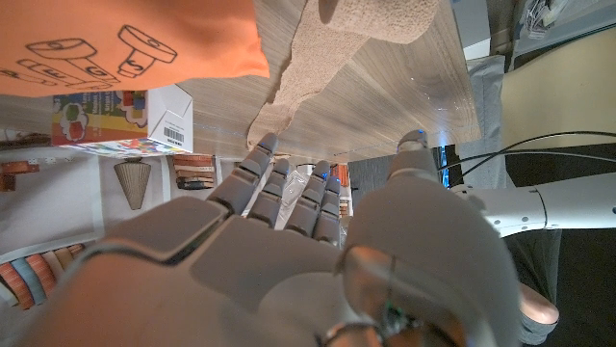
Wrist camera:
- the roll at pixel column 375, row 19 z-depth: 0.149 m
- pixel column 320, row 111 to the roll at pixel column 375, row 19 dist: 0.284 m
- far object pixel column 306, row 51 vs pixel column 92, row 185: pixel column 92, row 185
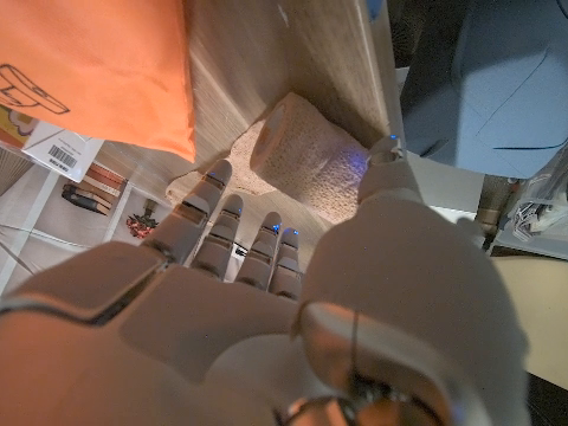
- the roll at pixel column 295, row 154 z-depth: 0.143 m
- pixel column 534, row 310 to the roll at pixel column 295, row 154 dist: 1.954 m
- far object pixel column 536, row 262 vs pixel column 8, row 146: pixel column 536, row 262
